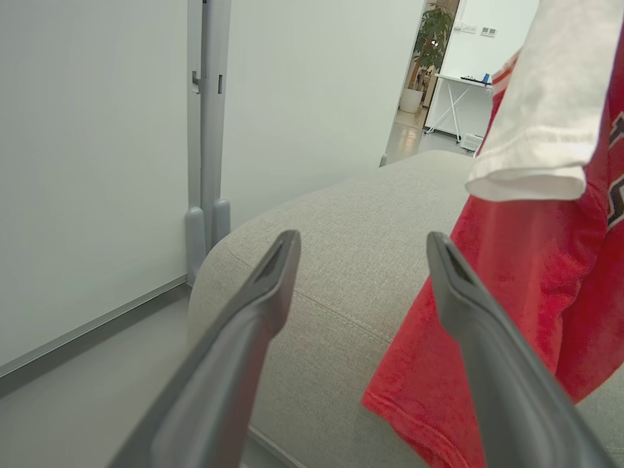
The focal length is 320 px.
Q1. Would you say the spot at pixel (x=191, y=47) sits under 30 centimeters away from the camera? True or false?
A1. False

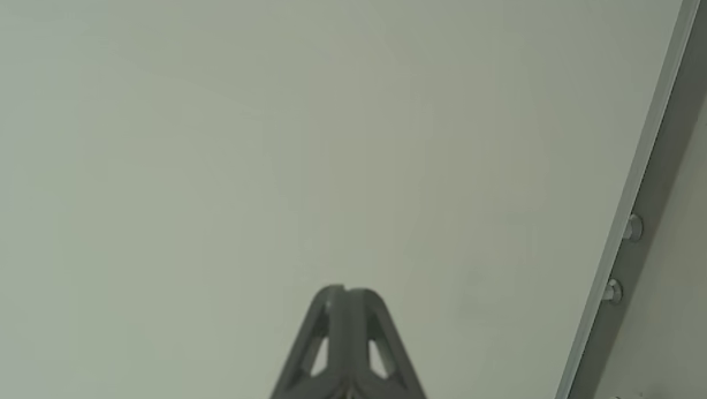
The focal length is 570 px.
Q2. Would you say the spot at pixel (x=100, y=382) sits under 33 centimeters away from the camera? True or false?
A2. False

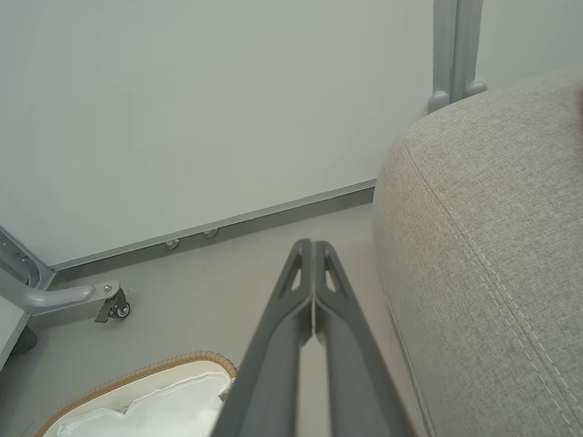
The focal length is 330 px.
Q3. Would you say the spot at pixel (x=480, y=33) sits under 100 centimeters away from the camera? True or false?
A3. True

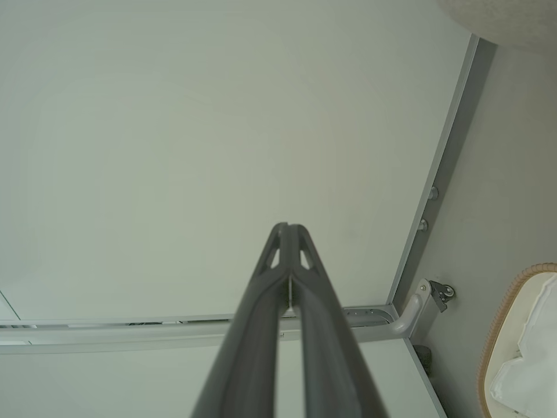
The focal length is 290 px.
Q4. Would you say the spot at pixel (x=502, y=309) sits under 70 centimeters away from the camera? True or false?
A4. True

